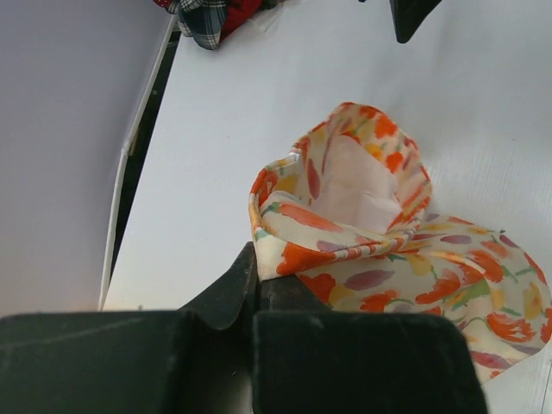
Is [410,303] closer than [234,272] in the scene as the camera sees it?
No

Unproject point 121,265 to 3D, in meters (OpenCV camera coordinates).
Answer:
(-0.316, 0.107, 0.675)

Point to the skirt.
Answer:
(362, 216)

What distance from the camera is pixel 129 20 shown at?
682 mm

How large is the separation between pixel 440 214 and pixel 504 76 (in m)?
0.19

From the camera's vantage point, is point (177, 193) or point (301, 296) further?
point (177, 193)

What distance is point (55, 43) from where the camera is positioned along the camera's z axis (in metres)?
0.57

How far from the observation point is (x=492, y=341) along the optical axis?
0.26 metres

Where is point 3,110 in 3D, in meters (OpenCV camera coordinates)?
(-0.434, -0.159, 0.527)

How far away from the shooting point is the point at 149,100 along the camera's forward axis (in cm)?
75.1

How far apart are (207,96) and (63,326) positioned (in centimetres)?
66.8

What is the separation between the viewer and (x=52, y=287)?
2.137 feet

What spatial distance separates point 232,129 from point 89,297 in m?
0.48

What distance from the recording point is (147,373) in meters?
0.03

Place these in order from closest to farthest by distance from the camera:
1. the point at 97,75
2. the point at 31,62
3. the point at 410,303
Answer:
the point at 410,303 → the point at 31,62 → the point at 97,75

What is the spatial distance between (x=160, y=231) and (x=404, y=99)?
1.562ft

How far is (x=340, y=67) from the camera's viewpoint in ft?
1.74

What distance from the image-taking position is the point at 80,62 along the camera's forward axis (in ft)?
2.02
